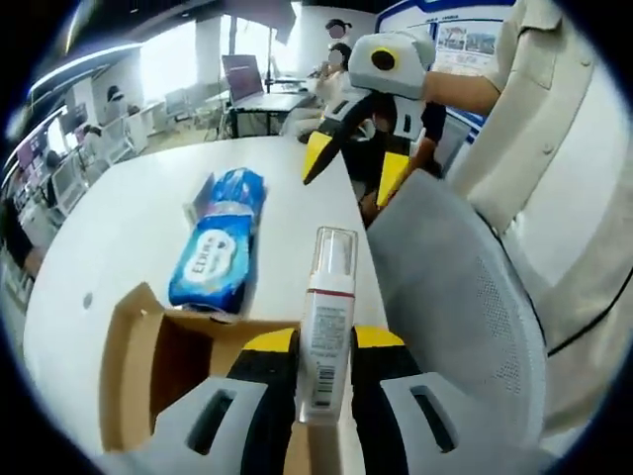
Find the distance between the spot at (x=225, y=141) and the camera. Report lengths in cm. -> 68.6 centimeters
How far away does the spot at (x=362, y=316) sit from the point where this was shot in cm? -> 27.9 centimeters
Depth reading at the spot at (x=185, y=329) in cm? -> 18.7 centimeters
